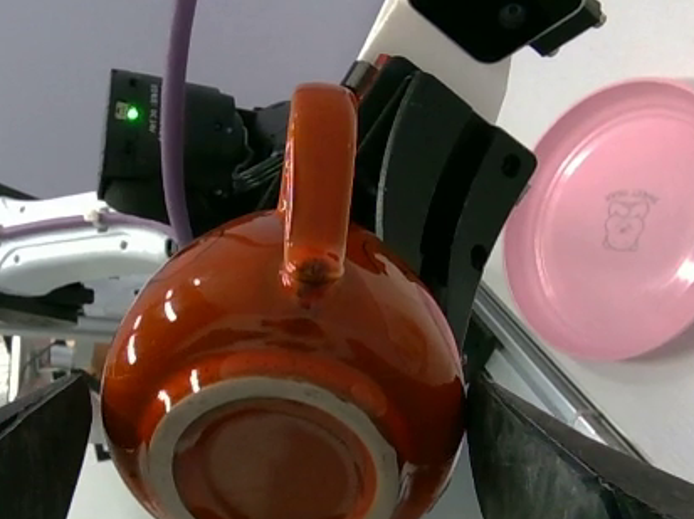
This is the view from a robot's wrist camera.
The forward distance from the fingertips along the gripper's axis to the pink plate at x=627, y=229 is 265 mm.
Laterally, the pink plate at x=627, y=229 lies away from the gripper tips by 240 mm to the right.
